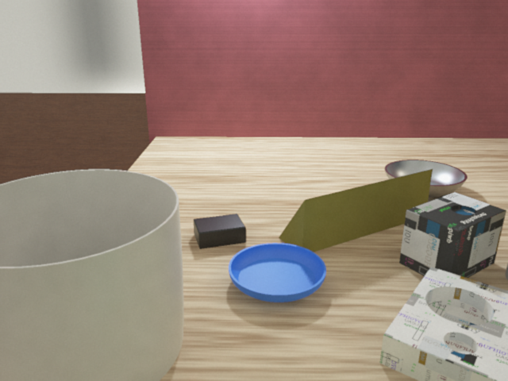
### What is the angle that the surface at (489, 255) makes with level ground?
Approx. 90 degrees.

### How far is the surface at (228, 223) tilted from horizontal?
Approx. 0 degrees.

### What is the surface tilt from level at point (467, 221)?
Approx. 0 degrees.

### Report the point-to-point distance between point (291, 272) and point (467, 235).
Approx. 5.2 inches.

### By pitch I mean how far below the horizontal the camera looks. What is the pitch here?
Approx. 22 degrees.

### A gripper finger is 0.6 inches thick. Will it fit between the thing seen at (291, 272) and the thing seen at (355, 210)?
No.

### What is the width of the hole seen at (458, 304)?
Approx. 1.6 inches.

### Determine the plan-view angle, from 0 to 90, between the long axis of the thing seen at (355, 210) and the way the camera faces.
Approx. 60 degrees.

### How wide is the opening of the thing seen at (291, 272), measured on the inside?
Approx. 2.8 inches.

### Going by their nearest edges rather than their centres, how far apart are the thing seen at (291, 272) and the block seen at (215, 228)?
Approx. 1.1 inches.

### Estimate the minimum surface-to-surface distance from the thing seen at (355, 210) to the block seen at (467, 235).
Approx. 1.8 inches.

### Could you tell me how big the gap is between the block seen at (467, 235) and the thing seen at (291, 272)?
Approx. 2.7 inches.

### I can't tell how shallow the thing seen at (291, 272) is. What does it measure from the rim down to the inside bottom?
Approx. 0.4 inches.

